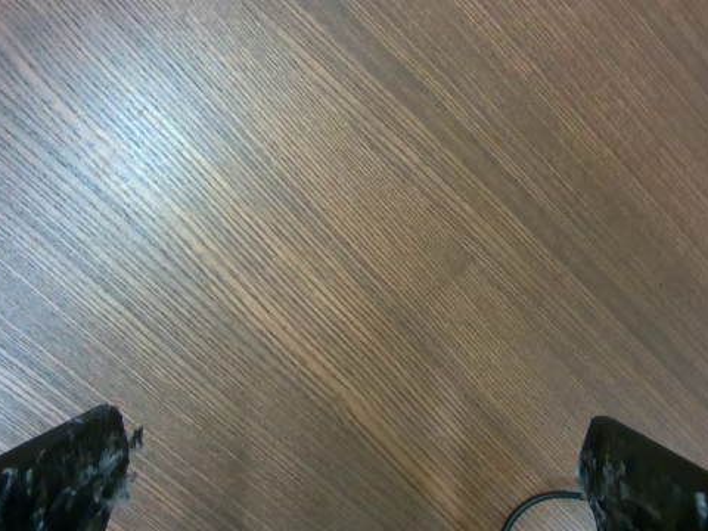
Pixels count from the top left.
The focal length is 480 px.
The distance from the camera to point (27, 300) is 7.7 inches.
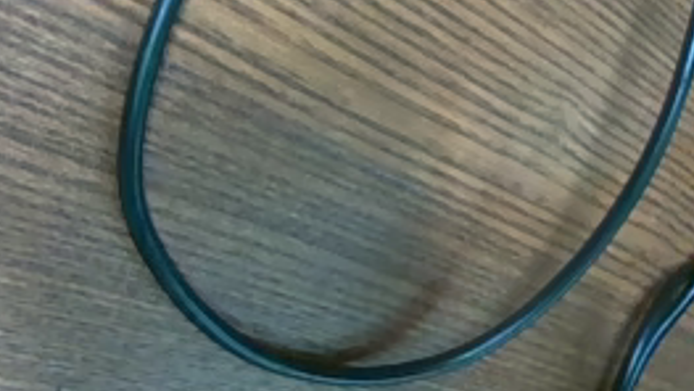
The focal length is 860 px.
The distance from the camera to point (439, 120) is 6.1 inches.
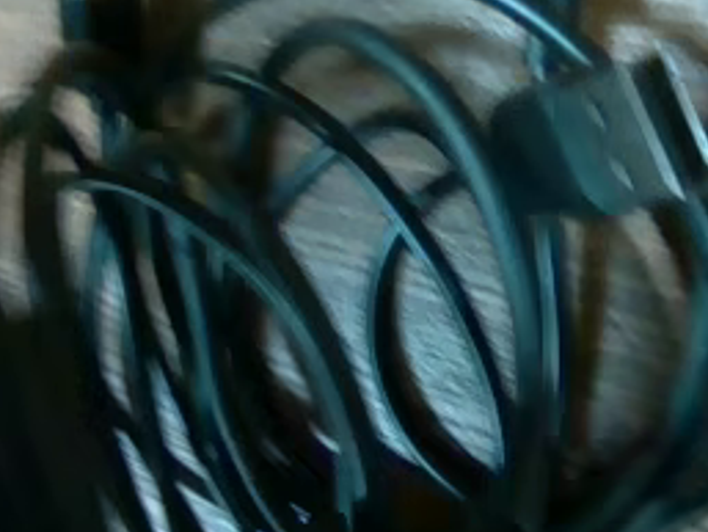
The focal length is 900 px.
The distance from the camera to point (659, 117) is 3.4 inches.
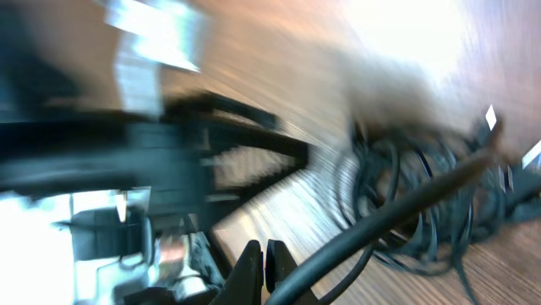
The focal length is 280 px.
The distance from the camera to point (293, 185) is 12.4 inches.
